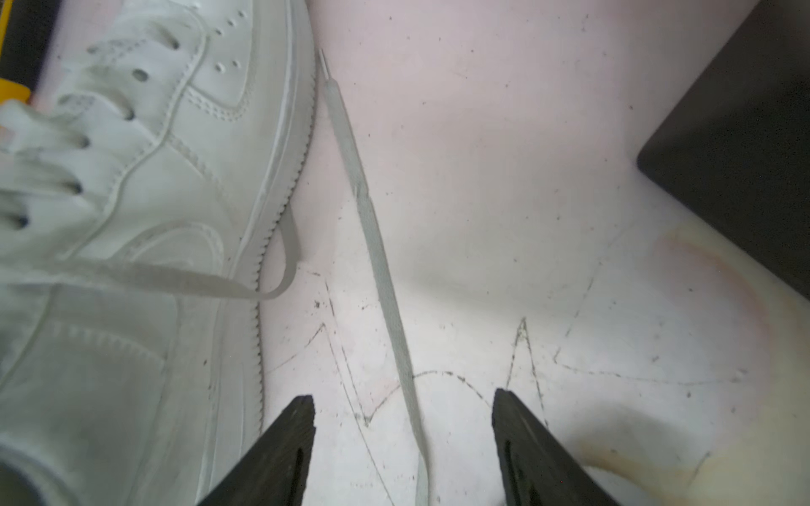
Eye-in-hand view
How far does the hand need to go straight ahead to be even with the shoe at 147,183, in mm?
About 26 mm.
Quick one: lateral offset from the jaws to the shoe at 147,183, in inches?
Left by 3.2 in.
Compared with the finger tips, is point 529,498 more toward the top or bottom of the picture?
Bottom.
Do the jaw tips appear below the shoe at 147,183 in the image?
Yes.
